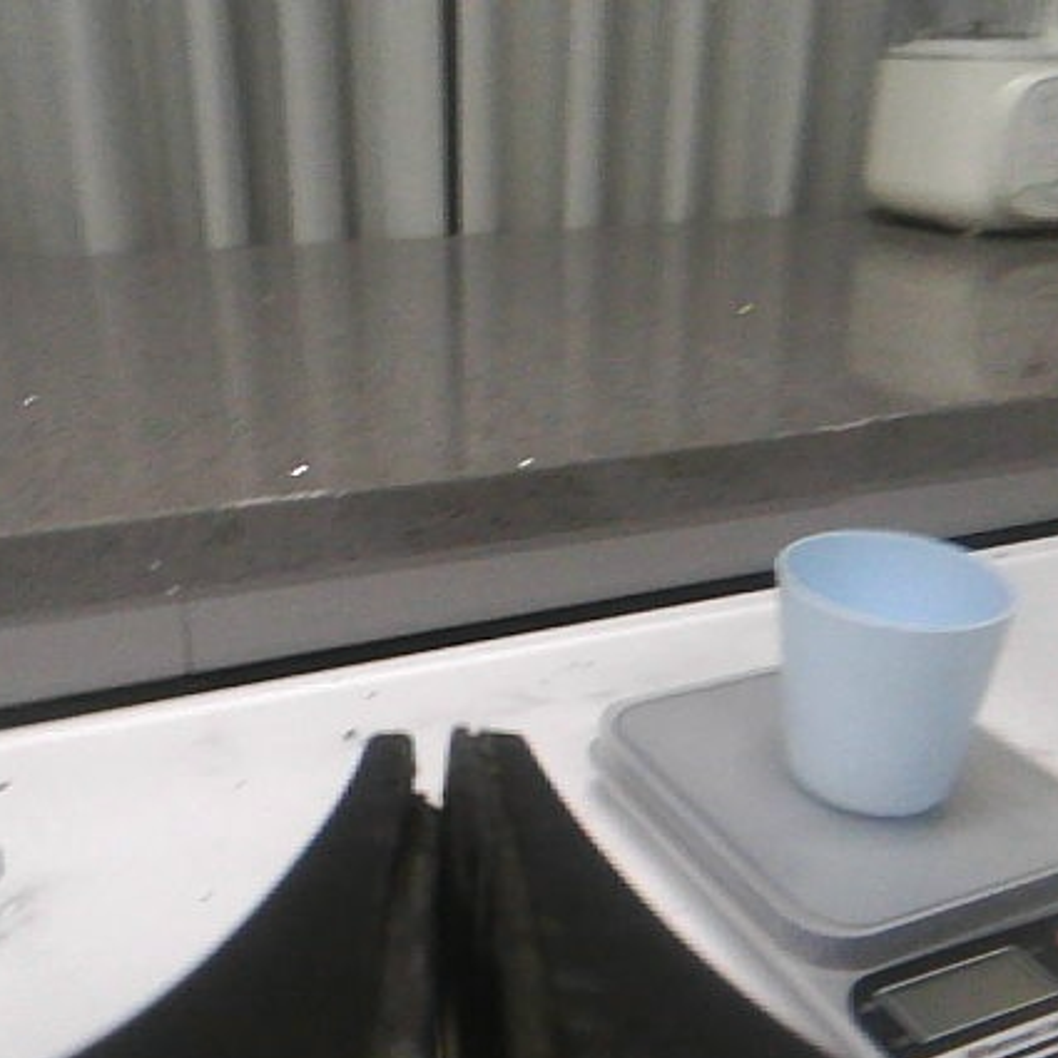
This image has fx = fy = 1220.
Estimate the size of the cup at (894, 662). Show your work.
Actual size: about 10.2 cm
Edges: (894, 531), (894, 815)
Size in pixels = 815 - 531 = 284 px
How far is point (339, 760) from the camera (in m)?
0.53
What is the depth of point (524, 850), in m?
0.10
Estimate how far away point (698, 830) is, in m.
0.43
